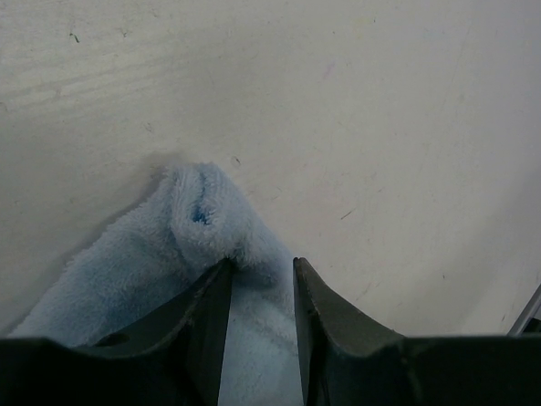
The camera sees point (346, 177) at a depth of 20.8cm.
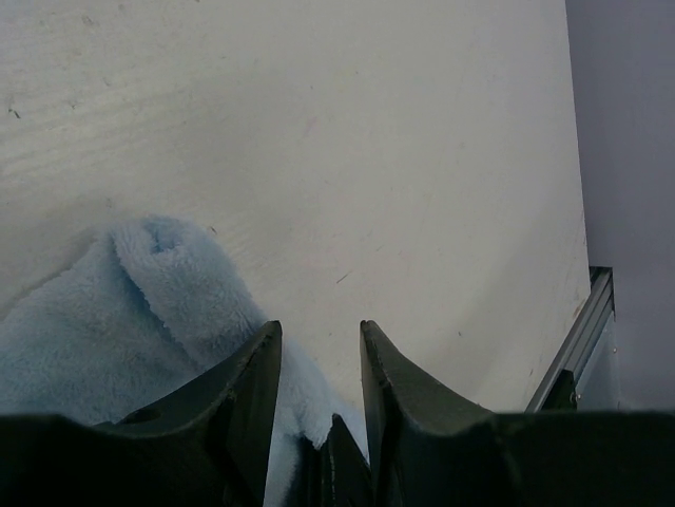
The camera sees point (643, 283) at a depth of 58.1cm.
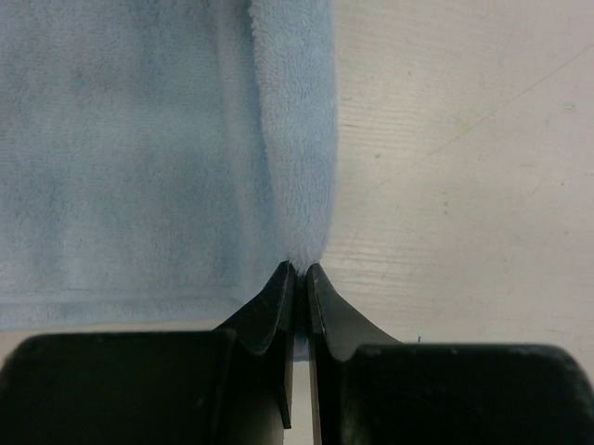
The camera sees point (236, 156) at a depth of 17.6cm.
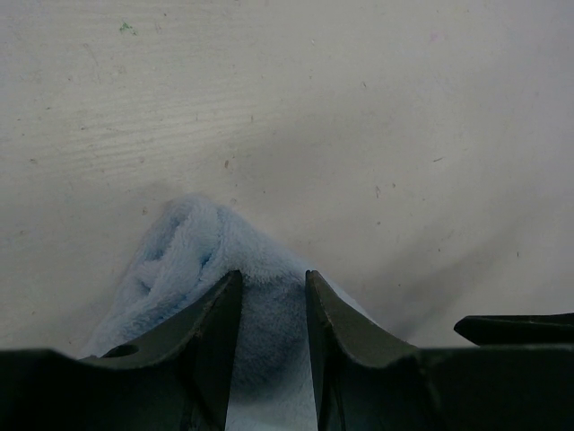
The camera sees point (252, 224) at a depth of 18.0cm.
